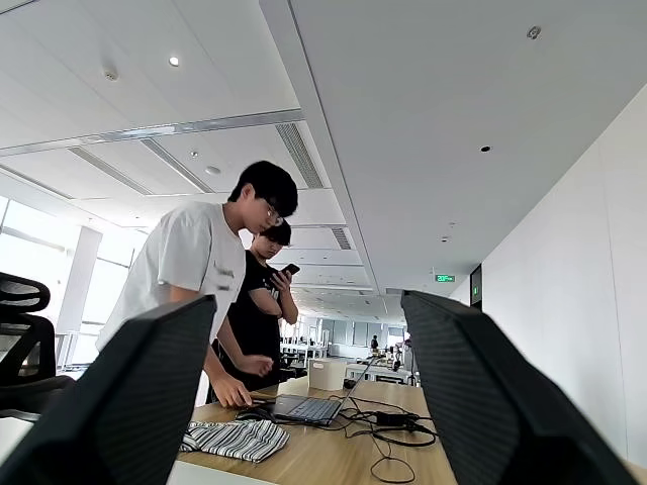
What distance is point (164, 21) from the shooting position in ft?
4.386

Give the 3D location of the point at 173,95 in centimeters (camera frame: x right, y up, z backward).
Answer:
(-84.4, 96.2, -175.6)

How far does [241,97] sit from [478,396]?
1.983 m

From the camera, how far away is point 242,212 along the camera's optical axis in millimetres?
1005

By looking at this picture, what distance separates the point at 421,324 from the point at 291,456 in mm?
605

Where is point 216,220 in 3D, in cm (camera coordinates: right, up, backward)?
(-32.9, 13.5, -96.7)

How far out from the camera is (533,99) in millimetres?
1420

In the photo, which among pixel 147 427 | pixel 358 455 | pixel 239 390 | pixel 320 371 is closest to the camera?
pixel 147 427

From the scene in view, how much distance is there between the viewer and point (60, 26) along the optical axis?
4.484ft

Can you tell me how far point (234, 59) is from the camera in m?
1.503

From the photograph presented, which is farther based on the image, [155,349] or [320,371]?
[320,371]

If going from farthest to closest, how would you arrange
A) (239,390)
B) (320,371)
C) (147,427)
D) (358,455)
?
(320,371)
(239,390)
(358,455)
(147,427)

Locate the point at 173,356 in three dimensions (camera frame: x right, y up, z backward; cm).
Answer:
(-3.5, -2.2, -7.4)

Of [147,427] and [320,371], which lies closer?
[147,427]

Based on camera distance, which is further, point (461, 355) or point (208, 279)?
point (208, 279)

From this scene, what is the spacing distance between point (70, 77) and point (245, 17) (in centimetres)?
111.6

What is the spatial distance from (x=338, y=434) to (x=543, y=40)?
61.08 inches

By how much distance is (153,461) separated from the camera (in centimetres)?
6.6

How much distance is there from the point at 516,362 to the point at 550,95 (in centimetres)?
184.5

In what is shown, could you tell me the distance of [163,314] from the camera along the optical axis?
0.072 metres

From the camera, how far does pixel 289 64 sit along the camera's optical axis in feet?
4.520

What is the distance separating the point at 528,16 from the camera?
1076 mm

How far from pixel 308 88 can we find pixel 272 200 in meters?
0.827
